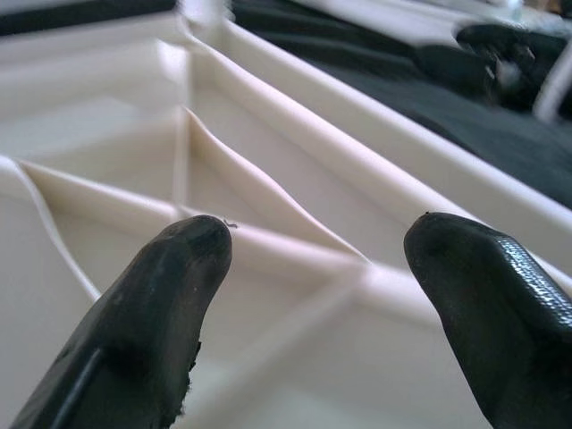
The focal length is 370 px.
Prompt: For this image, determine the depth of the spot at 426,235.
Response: 9.1 cm

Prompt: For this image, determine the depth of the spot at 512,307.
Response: 6.1 cm

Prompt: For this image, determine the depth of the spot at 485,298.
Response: 6.8 cm

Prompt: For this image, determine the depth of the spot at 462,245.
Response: 7.7 cm

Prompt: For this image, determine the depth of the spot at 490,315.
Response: 6.7 cm

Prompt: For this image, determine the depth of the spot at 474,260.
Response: 7.2 cm

